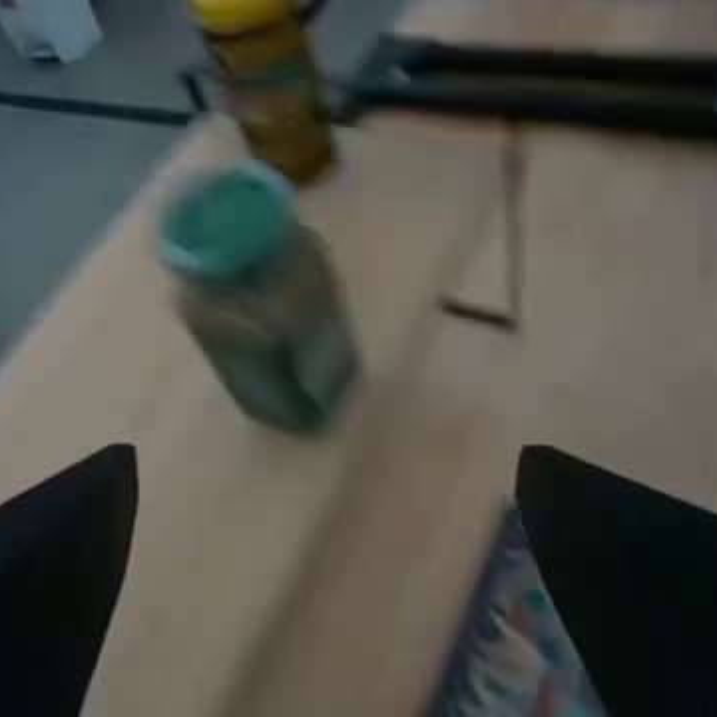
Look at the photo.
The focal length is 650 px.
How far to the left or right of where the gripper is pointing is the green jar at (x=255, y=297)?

0.015 metres to the left

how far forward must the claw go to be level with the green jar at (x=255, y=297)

About 0.089 metres

